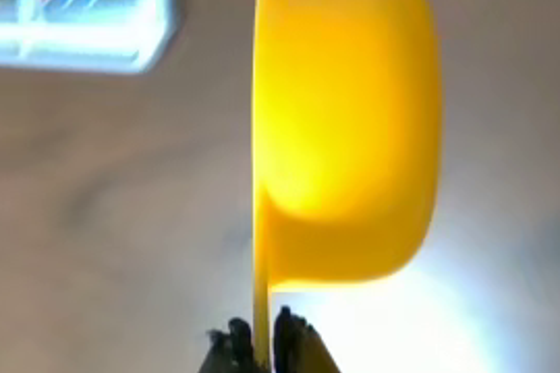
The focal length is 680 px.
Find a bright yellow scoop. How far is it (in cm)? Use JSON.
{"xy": [345, 81], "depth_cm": 9.6}
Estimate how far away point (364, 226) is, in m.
0.096
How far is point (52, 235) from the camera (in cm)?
37.8
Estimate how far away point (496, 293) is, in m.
0.281
